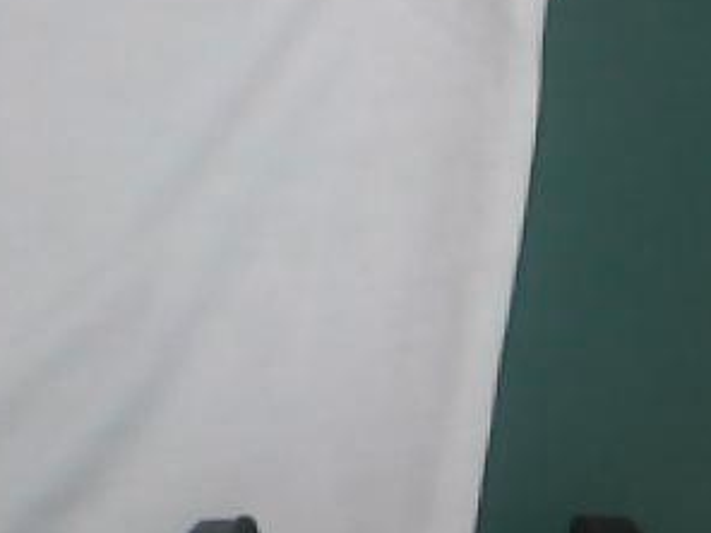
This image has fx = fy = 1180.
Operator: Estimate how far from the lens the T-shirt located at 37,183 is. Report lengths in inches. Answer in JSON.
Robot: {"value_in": 10.7}
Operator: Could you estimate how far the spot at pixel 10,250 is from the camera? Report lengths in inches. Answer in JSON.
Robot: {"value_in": 10.5}
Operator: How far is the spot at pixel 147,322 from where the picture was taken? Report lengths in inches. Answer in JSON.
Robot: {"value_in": 10.2}
